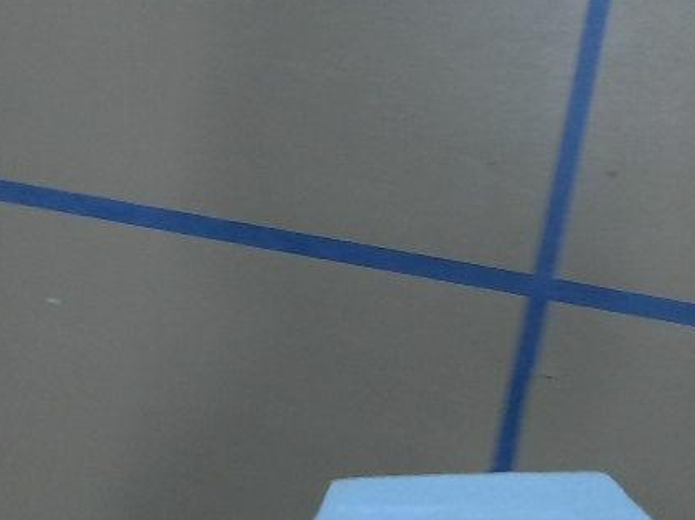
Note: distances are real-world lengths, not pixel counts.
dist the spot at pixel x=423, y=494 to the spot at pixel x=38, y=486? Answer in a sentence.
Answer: The distance separating the spot at pixel x=423, y=494 and the spot at pixel x=38, y=486 is roughly 256 millimeters.
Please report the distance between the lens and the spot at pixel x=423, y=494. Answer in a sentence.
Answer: The camera sees the spot at pixel x=423, y=494 at a depth of 143 millimeters.
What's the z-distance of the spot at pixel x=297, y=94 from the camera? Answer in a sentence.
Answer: Seen from the camera, the spot at pixel x=297, y=94 lies at a depth of 356 millimeters.
